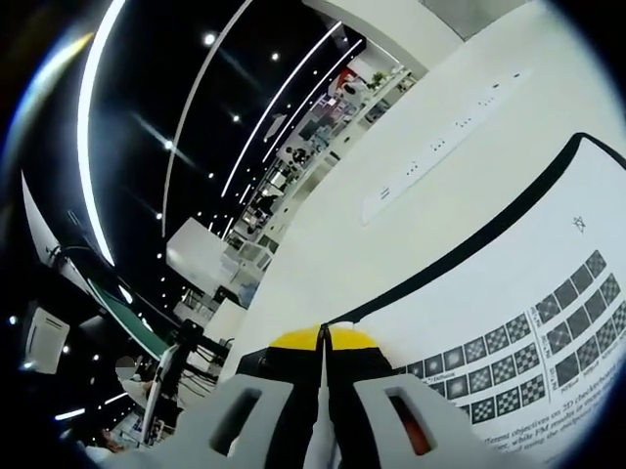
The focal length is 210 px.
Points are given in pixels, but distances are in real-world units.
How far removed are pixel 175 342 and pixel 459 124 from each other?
2.124 ft

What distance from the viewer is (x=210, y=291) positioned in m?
4.040

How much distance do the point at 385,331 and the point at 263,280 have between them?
527 mm

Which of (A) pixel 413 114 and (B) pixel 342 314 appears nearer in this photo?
(B) pixel 342 314

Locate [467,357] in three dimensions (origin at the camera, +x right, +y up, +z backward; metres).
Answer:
(0.053, -0.043, -0.052)

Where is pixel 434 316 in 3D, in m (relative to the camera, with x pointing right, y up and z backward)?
(0.051, -0.035, -0.078)

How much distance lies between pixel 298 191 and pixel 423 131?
242.6cm

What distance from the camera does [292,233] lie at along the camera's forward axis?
62.9 centimetres

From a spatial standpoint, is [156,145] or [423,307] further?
[156,145]

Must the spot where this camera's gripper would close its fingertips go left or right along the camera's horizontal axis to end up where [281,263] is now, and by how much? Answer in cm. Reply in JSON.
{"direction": "left", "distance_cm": 10.1}

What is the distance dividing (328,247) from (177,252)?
4552 millimetres

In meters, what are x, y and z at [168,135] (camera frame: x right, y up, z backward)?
(-2.183, 1.489, -2.089)

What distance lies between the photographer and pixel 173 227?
155.19 inches

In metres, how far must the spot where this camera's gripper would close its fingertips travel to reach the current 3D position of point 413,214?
0.113

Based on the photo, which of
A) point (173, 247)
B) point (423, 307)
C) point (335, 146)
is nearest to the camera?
point (423, 307)

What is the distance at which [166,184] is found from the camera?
2.701 meters

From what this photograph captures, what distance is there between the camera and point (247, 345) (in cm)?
32.5

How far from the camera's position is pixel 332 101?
404.0 cm

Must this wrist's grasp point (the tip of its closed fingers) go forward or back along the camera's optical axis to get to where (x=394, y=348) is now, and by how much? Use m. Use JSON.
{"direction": "back", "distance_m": 0.041}

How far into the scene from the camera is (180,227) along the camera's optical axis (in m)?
4.123

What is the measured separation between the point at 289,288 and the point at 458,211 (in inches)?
10.69

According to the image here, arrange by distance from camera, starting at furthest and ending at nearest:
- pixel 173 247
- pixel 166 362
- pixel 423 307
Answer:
1. pixel 173 247
2. pixel 166 362
3. pixel 423 307

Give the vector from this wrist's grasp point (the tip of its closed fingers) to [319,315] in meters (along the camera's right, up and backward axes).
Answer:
(-0.005, -0.011, -0.063)

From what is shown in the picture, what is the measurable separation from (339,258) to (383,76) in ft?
18.188

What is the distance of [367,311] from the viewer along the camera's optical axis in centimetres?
12.9

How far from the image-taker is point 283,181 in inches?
208.61

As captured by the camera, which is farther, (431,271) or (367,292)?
(367,292)
